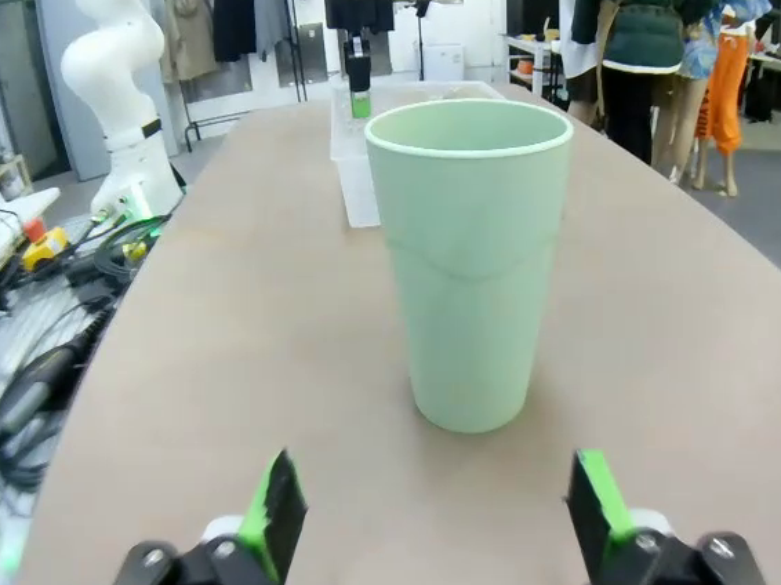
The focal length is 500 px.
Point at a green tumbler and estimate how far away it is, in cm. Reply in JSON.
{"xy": [471, 173], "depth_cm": 16.8}
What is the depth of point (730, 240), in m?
0.424
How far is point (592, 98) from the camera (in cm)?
204.9
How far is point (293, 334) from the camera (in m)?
0.341
